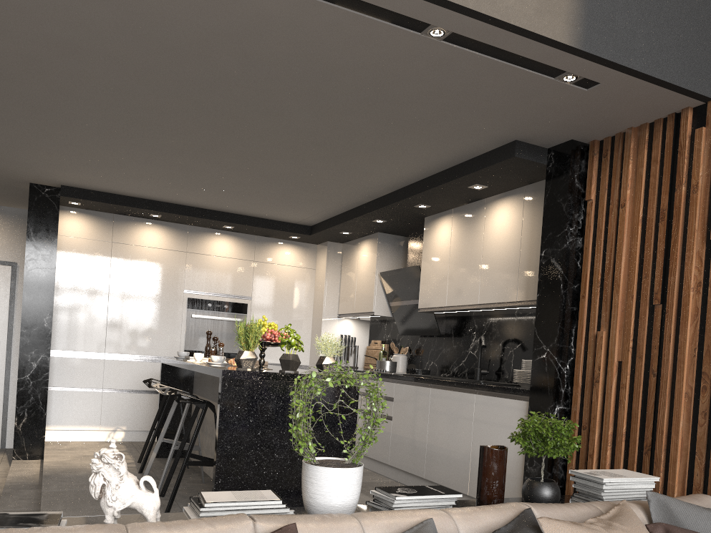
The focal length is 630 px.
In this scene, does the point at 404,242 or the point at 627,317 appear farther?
the point at 404,242

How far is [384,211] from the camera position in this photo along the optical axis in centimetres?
554

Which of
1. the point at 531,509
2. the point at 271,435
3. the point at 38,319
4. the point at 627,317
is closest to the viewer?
the point at 531,509

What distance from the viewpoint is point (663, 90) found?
124 inches

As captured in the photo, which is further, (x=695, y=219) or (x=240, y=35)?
(x=695, y=219)

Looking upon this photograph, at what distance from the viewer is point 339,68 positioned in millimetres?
3171

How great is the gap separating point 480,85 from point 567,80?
40 centimetres

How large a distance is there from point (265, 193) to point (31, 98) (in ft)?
7.01

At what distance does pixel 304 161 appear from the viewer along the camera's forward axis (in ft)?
15.2

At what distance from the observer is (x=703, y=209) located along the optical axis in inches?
124

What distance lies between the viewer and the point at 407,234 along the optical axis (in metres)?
6.44

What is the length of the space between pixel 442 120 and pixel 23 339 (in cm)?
427

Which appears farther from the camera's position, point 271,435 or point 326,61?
point 271,435

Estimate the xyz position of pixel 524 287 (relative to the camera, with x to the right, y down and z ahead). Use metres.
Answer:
(1.16, 0.14, 4.33)

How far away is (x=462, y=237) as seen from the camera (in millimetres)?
5085

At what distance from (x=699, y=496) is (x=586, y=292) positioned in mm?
1480

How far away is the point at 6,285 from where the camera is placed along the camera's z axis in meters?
6.86

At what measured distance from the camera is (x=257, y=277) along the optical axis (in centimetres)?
702

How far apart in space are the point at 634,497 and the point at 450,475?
2.00m

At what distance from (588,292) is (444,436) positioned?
1576 millimetres

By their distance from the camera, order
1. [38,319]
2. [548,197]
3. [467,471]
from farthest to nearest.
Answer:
1. [38,319]
2. [467,471]
3. [548,197]

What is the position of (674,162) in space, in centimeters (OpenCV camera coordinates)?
(164, -52, 335)

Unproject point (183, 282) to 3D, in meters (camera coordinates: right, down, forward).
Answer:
(-1.81, 0.17, 6.67)
